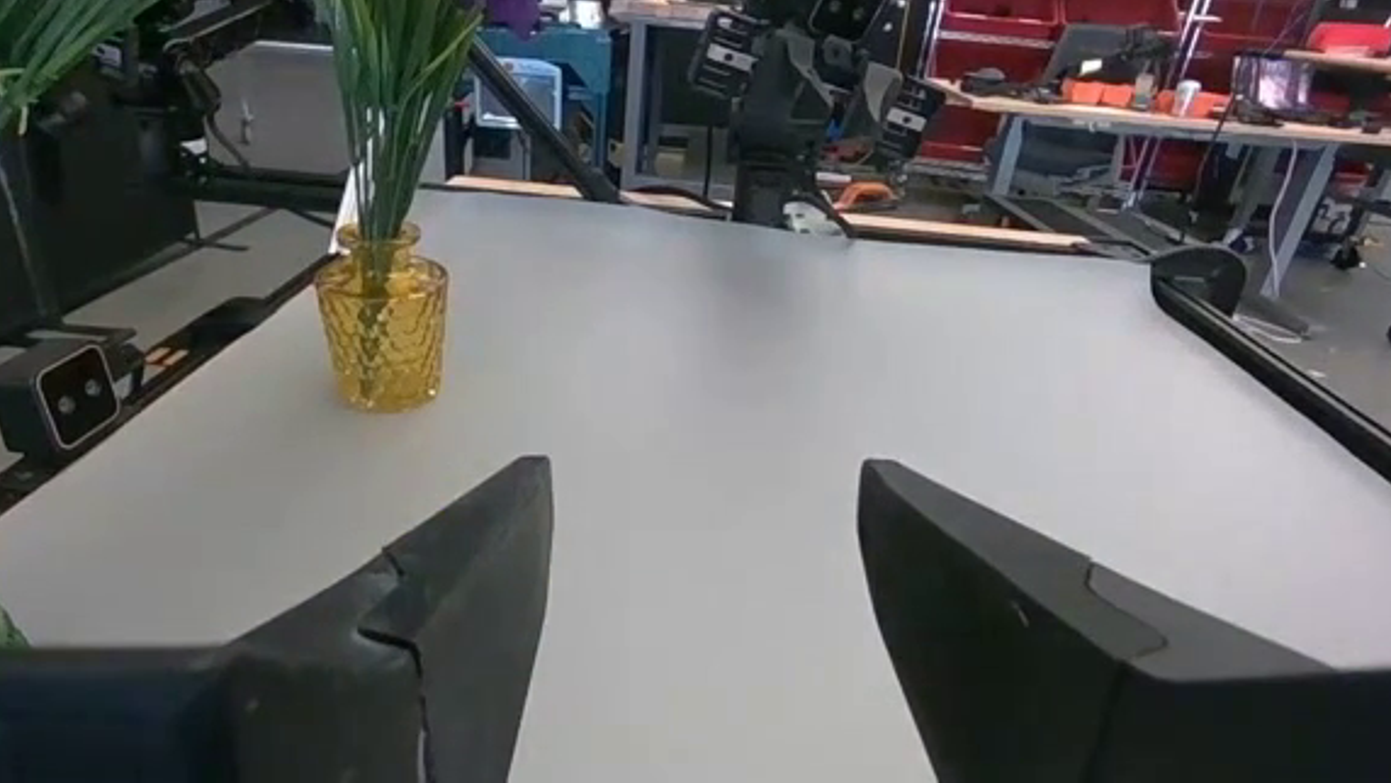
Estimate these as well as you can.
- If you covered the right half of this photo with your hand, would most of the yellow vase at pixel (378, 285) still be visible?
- Yes.
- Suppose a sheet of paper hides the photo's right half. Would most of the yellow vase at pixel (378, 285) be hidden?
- No.
